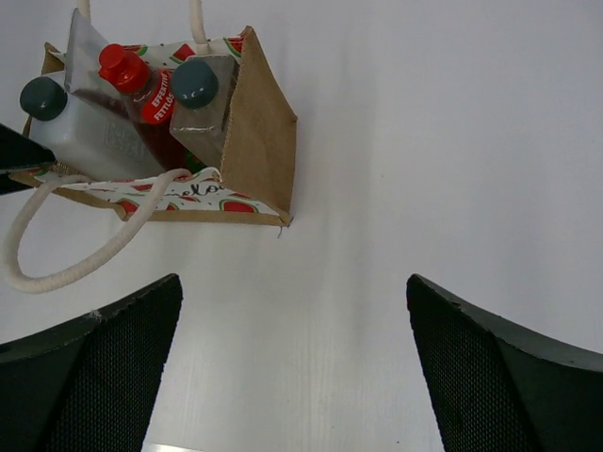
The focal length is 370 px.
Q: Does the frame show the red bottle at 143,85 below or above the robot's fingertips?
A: above
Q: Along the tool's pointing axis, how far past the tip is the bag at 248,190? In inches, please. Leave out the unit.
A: 5.9
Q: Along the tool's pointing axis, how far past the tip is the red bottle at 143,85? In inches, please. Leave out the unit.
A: 7.2
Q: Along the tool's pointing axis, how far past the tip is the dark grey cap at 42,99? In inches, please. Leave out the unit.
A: 7.8
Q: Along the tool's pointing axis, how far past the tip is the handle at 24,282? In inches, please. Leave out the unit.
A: 1.9
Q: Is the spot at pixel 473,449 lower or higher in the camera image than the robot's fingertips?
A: lower
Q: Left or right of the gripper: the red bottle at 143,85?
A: left
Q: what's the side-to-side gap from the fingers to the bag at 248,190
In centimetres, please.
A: 4.2 to the left
